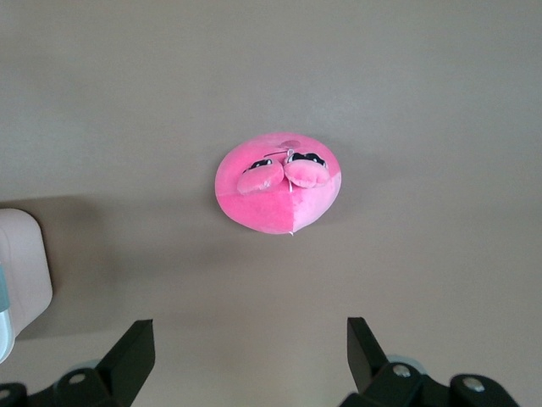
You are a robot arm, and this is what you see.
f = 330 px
Vertically, in the tool's frame, how far is it from the tool tip's line to the hot-pink toy @ (277, 182) (millimeters)? A rough figure will do. Count down as positive.
-60

Tell me which way, left or right, the TCP should go for the hot-pink toy @ (277, 182).
right

How far is the hot-pink toy @ (277, 182) beyond where the jaws currently end, along the gripper axis (millimeters)? A rough figure will do.
223

